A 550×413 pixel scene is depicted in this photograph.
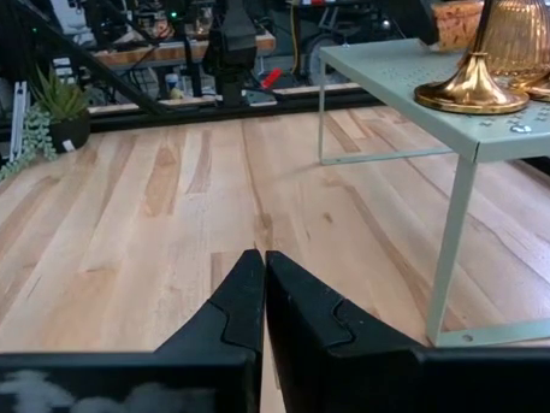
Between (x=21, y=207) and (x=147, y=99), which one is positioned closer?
(x=21, y=207)

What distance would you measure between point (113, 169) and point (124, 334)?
0.337m

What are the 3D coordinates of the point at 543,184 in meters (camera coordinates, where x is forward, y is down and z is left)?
(0.480, -0.025, -0.303)

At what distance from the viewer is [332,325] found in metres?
0.068

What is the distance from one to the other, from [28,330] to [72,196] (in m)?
0.236

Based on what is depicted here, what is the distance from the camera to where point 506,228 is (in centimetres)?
40.8

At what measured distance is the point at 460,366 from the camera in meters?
0.037

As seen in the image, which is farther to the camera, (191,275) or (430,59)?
(430,59)

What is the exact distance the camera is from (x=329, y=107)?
760mm

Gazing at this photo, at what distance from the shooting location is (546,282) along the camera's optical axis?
34.0cm

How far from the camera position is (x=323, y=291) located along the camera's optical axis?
0.081 m

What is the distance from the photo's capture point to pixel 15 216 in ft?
1.487

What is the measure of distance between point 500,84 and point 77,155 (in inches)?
23.02

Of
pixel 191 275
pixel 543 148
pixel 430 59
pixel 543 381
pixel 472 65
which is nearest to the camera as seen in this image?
pixel 543 381

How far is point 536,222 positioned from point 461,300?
0.155 metres

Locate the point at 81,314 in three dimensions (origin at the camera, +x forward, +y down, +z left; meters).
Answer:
(0.312, 0.091, 0.162)

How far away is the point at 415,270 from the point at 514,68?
171 mm

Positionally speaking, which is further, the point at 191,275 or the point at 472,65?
the point at 191,275

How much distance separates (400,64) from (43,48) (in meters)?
0.596

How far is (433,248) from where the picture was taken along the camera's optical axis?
1.255 feet

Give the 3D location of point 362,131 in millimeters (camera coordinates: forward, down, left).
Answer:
(654, -121, -140)

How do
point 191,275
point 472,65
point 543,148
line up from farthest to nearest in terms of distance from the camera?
1. point 191,275
2. point 472,65
3. point 543,148

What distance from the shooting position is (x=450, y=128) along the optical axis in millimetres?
234
